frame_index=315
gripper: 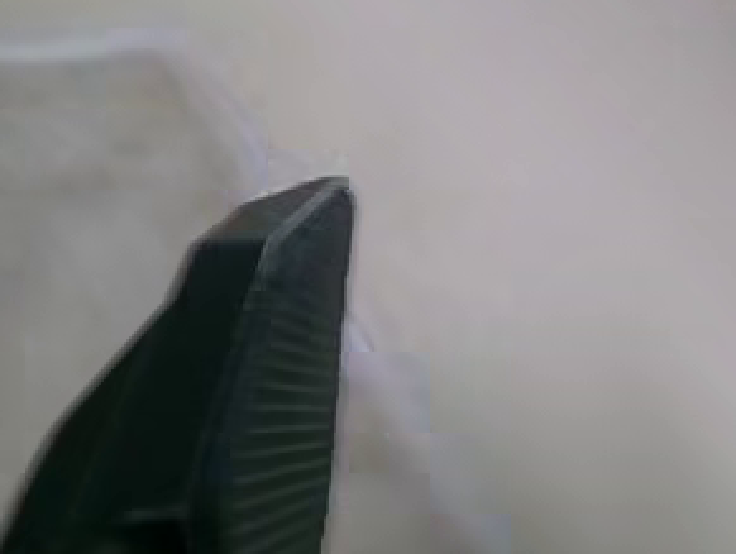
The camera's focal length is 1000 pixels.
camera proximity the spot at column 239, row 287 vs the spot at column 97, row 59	the spot at column 239, row 287
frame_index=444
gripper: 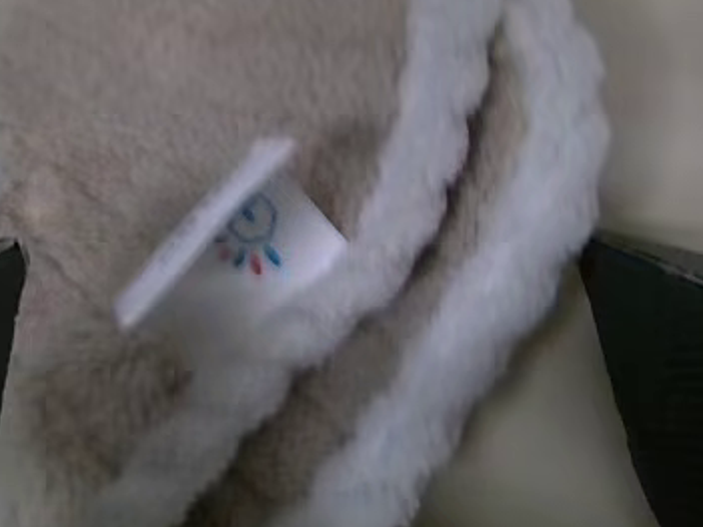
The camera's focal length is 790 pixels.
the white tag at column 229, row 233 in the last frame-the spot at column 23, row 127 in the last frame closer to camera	the white tag at column 229, row 233 in the last frame
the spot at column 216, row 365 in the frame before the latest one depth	6.9 cm
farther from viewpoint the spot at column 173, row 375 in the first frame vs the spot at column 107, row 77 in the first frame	the spot at column 107, row 77 in the first frame
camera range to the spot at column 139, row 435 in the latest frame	9.9 cm
